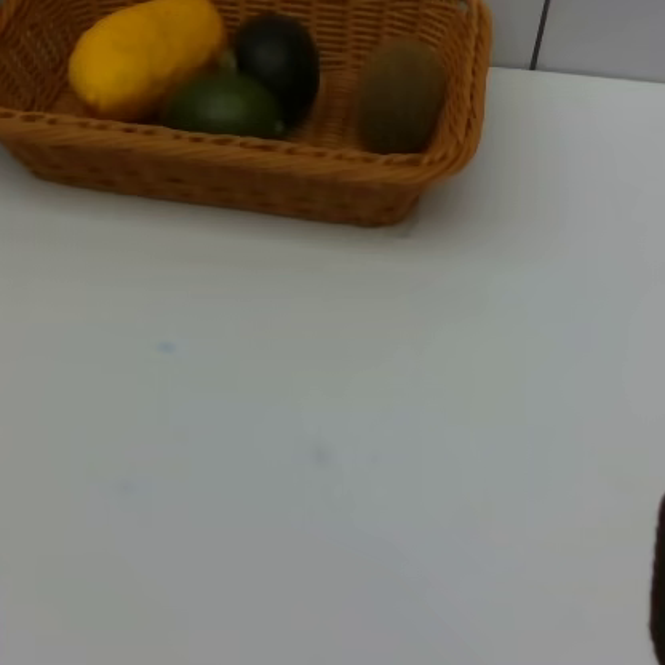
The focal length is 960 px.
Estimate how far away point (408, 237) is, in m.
0.549
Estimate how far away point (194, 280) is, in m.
0.524
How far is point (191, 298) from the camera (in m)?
0.514
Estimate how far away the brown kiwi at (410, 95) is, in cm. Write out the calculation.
Physical span ≈ 5.0 cm
Edges: (358, 95), (443, 95)
Apparent span = 443 − 358 = 85 px
Distance from the camera = focal length × physical span / apparent span = 960 × 5.0 / 85 = 56.5 cm
